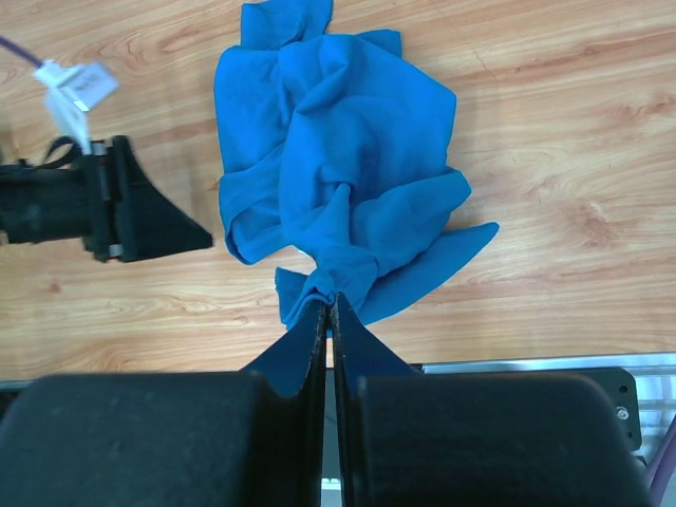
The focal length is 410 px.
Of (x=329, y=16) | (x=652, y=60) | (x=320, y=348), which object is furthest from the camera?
(x=329, y=16)

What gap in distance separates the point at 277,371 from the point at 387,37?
0.365 metres

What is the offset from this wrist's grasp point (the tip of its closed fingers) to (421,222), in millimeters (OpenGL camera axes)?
(72, 44, -179)

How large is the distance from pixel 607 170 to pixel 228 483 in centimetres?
39.9

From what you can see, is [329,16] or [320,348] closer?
[320,348]

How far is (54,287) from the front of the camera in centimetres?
50.5

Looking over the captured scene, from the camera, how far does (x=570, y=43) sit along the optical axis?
0.339 metres

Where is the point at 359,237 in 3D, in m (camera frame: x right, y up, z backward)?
(0.020, 0.011, -0.314)

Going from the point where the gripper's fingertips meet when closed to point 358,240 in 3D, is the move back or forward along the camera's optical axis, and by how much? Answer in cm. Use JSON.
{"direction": "forward", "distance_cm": 16.5}

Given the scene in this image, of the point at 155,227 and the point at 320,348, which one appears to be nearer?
the point at 320,348

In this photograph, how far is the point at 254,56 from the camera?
34.2 cm

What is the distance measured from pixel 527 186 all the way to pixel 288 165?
209 mm

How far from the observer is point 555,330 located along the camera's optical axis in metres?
0.362

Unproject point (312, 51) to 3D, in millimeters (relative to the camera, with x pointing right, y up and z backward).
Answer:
(-17, 165, -335)

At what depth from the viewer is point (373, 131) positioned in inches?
13.74

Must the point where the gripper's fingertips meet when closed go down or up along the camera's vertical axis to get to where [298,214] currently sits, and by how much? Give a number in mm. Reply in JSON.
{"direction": "up", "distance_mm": 49}

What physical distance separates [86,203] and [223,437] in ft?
1.119

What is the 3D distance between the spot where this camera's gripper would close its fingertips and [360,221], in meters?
0.177

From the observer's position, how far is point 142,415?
1.26 inches

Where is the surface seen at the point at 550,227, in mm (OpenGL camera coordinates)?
(190, 21, -355)

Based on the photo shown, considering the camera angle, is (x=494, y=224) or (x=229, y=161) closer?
(x=494, y=224)

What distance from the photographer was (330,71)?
337 millimetres

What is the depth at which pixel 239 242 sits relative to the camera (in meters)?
0.406

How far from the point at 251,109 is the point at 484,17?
0.718 feet

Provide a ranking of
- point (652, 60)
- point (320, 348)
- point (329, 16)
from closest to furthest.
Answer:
point (320, 348) → point (652, 60) → point (329, 16)

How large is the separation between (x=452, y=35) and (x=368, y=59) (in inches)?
3.37

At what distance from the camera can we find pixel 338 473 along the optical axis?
418mm
